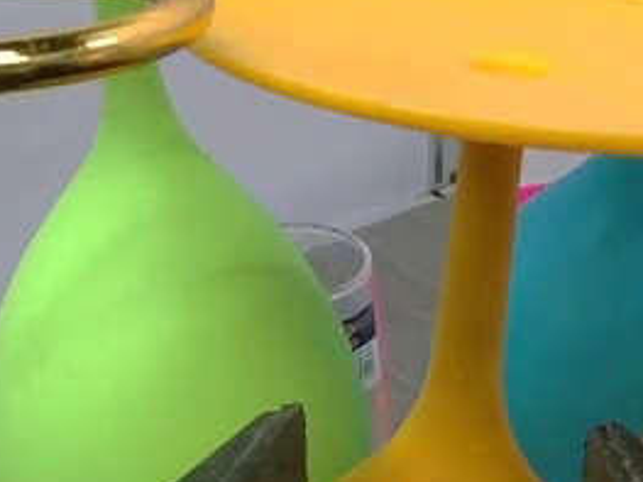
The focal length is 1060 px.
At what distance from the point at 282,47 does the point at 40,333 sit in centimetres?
9.5

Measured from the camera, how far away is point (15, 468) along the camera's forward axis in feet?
0.639

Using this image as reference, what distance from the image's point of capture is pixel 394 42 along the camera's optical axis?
0.119 meters

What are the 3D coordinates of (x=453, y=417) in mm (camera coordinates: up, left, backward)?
(-23, -17, -136)

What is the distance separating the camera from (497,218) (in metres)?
0.123

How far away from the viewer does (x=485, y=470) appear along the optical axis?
13.5 cm

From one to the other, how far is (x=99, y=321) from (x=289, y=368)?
0.109 feet

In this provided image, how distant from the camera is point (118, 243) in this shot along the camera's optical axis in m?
0.188

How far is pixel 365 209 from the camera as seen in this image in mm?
903

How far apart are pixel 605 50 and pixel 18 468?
0.131m

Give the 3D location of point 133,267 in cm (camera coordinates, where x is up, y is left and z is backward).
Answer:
(-0.5, 3.1, -18.6)

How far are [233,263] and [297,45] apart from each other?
0.260ft

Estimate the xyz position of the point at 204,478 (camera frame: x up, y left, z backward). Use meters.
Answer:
(-0.026, 0.013, -0.116)

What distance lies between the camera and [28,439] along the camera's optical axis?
191mm

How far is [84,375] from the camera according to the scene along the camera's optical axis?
0.184m

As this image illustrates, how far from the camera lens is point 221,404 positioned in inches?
7.14

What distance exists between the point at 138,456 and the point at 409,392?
1.465 feet
